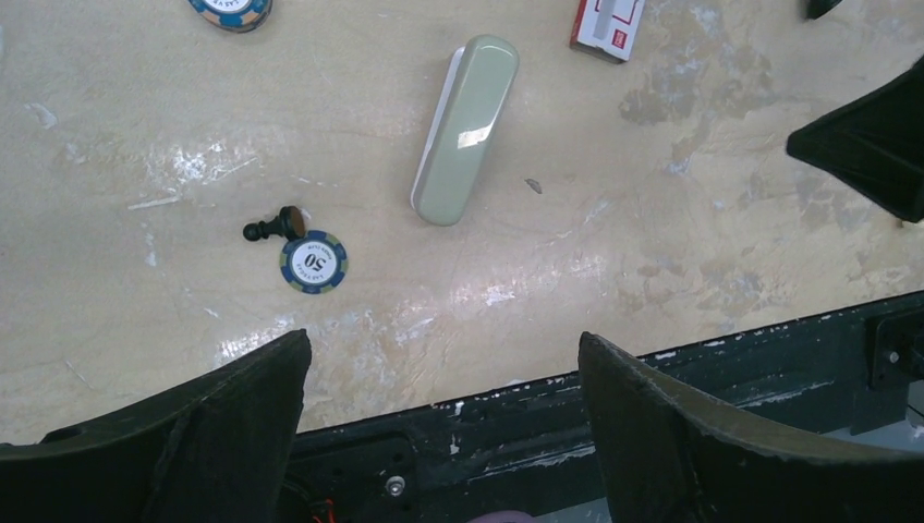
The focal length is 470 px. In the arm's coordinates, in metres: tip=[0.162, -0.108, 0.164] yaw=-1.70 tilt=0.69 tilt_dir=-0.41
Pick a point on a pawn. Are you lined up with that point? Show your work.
Pawn: pixel (287, 226)
Where the gripper would land if lowered straight down: (398, 258)
Offset right in the picture ≈ -0.065 m
Offset up in the picture ≈ 0.024 m
Picture right, in the arm's axes = (cos(yaw), sin(yaw)) = (cos(-1.70), sin(-1.70)) = (-0.129, -0.992)
Picture up, in the arm's axes = (-sin(yaw), cos(yaw)) = (0.992, -0.129)
Move = offset right × picture right + offset up × picture up = -0.065 × (-0.129, -0.992) + 0.024 × (0.992, -0.129) = (0.032, 0.061) m
New position = tip + move = (0.162, -0.108) + (0.032, 0.061) = (0.194, -0.047) m
Length of the move = √(0.032² + 0.061²) = 0.069 m
Lined up (within 0.02 m)? 0.069 ≥ 0.02, so no
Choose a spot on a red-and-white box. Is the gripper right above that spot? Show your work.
Red-and-white box: pixel (607, 44)
Where the gripper would land if lowered straight down: (398, 258)
Offset right in the picture ≈ 0.131 m
Offset up in the picture ≈ 0.136 m
Picture right, in the arm's axes = (cos(yaw), sin(yaw)) = (cos(-1.70), sin(-1.70)) = (-0.129, -0.992)
Picture up, in the arm's axes = (-sin(yaw), cos(yaw)) = (0.992, -0.129)
Move = offset right × picture right + offset up × picture up = 0.131 × (-0.129, -0.992) + 0.136 × (0.992, -0.129) = (0.118, -0.147) m
New position = tip + move = (0.162, -0.108) + (0.118, -0.147) = (0.280, -0.255) m
Length of the move = √(0.118² + (-0.147)²) = 0.189 m
Lined up (within 0.02 m)? 0.189 ≥ 0.02, so no
